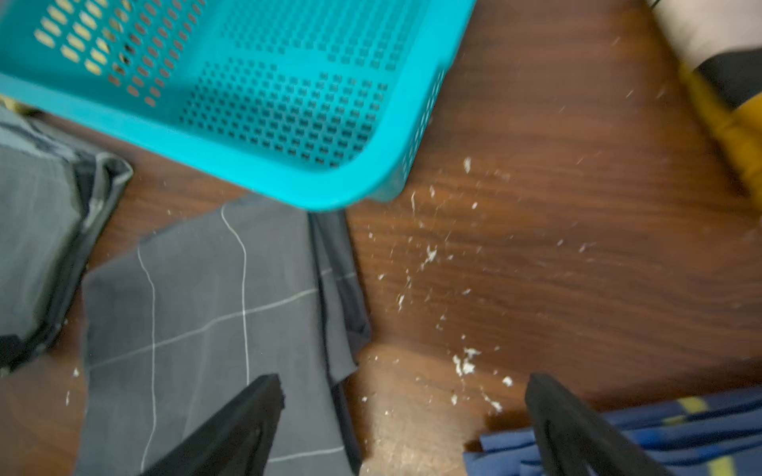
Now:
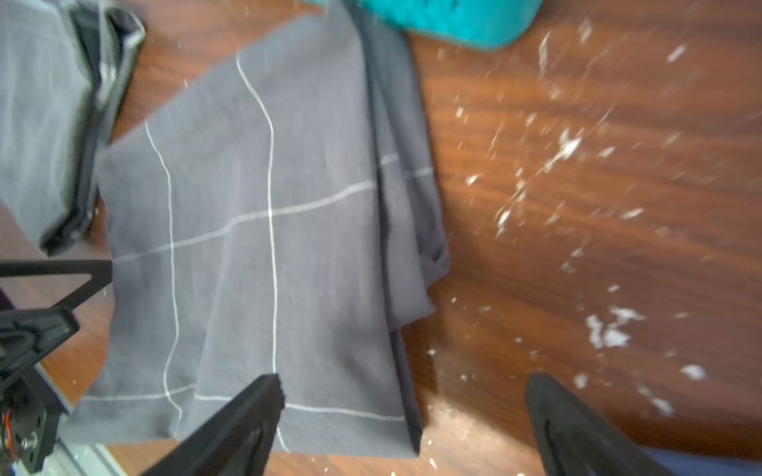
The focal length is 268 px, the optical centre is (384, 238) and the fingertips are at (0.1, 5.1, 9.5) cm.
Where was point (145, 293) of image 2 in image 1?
[122, 393]
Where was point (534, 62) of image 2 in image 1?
[409, 207]
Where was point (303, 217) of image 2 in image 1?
[268, 313]
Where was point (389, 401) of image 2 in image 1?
[332, 436]
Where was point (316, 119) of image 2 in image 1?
[277, 245]
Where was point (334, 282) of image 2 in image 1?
[292, 358]
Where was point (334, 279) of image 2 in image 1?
[292, 356]
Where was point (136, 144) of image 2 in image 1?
[125, 264]
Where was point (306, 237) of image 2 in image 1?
[271, 328]
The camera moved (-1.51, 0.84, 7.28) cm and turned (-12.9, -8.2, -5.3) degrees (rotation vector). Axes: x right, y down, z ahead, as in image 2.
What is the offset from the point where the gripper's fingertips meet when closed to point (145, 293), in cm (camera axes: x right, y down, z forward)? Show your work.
Same point in image 1: (122, 393)
Lens distortion: small
With the camera's turn undone = (122, 393) rotated by (12.9, 8.2, 5.3) degrees = (197, 291)
Disparity in x = 197 - 145 = 52 px
Pixels from centre = 197 - 384 = -187 px
Depth = (focal length * move right - pixels from centre * move ahead) / disparity = (268 * (-1.51) - (-187) * 7.28) / 52 = (-404.68 - (-1361.36)) / 52 = 956.68 / 52 = 18.4 cm
Right of the camera ≈ -16.5 cm
Down from the camera ≈ 3.6 cm
From the fingertips = (right, down, depth) - fingertips = (-16.5, 3.6, 18.4) - (0.1, 5.1, 9.5) = (-16.6, -1.5, 8.9) cm
If I closed now, would that point be between the fingertips? no
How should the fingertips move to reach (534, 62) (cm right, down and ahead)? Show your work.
Same point in image 1: (409, 207)
Lens distortion: small, but non-square pixels can throw off triangulation
Depth by eye ≈ 11.7 cm
Right of the camera ≈ 6.6 cm
Down from the camera ≈ -7.2 cm
From the fingertips = (right, down, depth) - fingertips = (6.6, -7.2, 11.7) - (0.1, 5.1, 9.5) = (6.5, -12.3, 2.2) cm
If I closed now, would that point be between the fingertips? no
